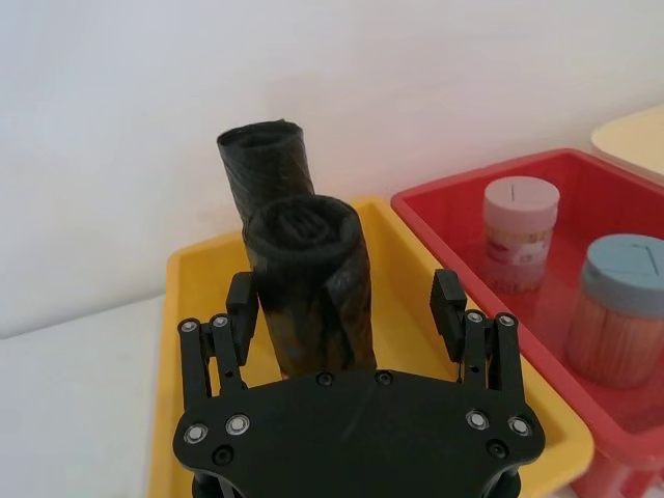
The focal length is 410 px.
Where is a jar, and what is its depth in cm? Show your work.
Location: (614, 347)
Edges: (614, 234), (614, 387)
Size in the image = 387 - 234 = 153 px
Physical size ≈ 9.7 cm
Distance from the camera = focal length × physical size / size in the image = 410 × 9.7 / 153 = 26.0 cm
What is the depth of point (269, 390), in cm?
11.8
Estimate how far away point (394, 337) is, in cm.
32.0
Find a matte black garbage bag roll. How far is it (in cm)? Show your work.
Location: (264, 155)
Edges: (228, 180), (306, 156)
Size in the image = √((306 - 228)² + (180 - 156)²) = 82 px
Physical size ≈ 4.6 cm
Distance from the camera = focal length × physical size / size in the image = 410 × 4.6 / 82 = 23.0 cm
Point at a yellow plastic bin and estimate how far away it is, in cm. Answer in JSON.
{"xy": [201, 270], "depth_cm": 34.9}
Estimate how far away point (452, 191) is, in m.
0.37
